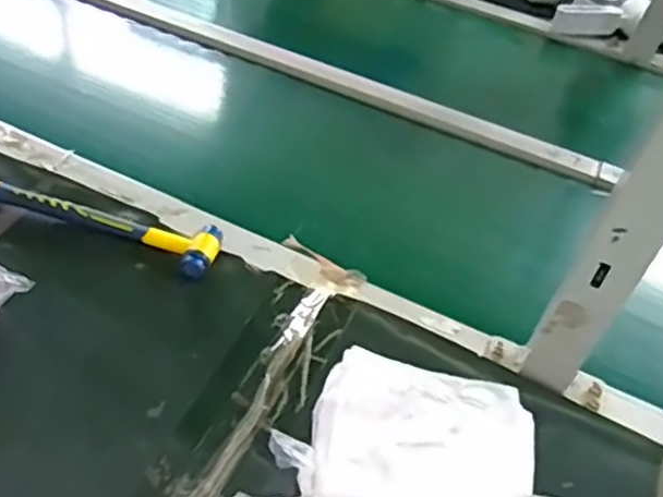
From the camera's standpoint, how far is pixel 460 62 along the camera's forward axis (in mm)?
2236

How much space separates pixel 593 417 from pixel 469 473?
17.3cm

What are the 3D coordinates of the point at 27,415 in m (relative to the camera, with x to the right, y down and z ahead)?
(-0.268, 0.147, 0.611)

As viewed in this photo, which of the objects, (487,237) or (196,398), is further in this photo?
(487,237)

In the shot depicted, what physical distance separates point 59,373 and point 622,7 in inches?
38.71

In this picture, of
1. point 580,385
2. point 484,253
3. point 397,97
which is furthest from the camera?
point 397,97

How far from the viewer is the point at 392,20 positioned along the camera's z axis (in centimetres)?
214.3

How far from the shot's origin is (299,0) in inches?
79.28

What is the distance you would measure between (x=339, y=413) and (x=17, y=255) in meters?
0.348

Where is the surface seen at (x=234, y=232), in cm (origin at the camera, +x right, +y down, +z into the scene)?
(-9.7, -1.6, 69.5)

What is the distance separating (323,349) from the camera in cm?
60.0

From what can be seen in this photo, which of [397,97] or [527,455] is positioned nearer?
[527,455]

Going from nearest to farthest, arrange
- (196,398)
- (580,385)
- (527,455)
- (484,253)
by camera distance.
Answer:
(527,455) → (196,398) → (580,385) → (484,253)

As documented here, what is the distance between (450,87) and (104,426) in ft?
6.158

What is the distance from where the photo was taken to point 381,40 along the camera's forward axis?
86.06 inches

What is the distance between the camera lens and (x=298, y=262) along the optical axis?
2.232 ft

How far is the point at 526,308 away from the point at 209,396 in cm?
34.5

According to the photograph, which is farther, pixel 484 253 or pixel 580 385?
pixel 484 253

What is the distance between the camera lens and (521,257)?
0.747 metres

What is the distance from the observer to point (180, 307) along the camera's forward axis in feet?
2.093

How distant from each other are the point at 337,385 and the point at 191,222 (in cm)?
25.4

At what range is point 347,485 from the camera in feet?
1.511

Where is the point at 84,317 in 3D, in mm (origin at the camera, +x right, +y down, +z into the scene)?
(-223, 62, 624)
